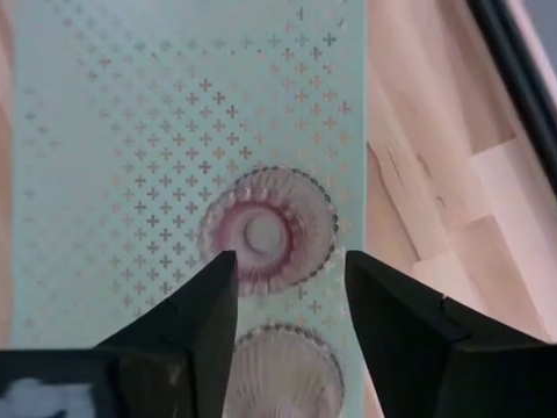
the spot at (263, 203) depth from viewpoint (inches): 8.4
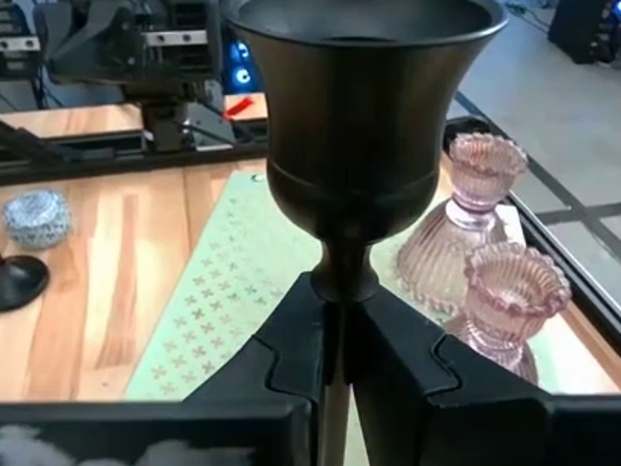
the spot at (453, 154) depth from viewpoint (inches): 10.9
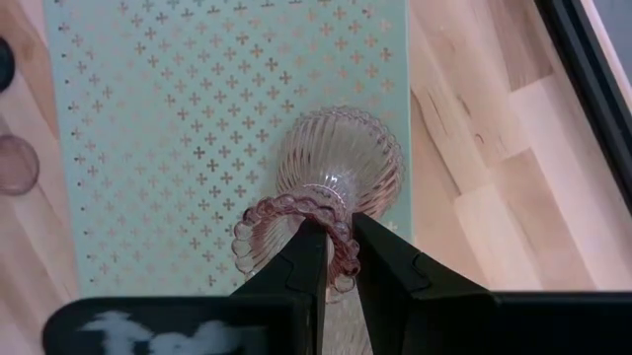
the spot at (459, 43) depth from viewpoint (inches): 11.6
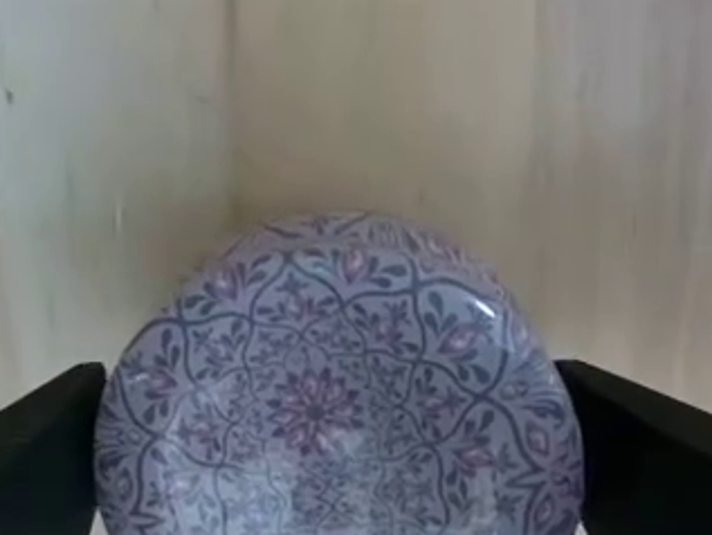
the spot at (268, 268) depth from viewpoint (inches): 3.4
